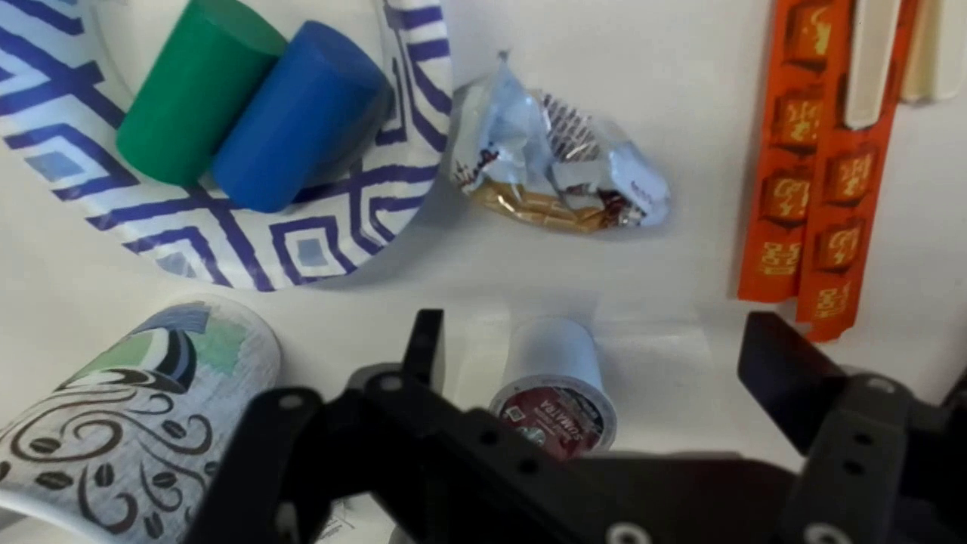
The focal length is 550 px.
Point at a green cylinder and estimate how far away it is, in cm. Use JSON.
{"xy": [200, 91], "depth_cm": 17.6}
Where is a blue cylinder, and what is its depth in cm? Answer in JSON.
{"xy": [302, 112], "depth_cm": 17.4}
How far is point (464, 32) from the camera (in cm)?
18.0
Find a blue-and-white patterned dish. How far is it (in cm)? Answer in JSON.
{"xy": [324, 253], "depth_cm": 19.1}
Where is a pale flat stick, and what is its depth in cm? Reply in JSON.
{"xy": [874, 68], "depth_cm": 16.4}
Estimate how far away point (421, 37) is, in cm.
14.9
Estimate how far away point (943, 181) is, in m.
0.19
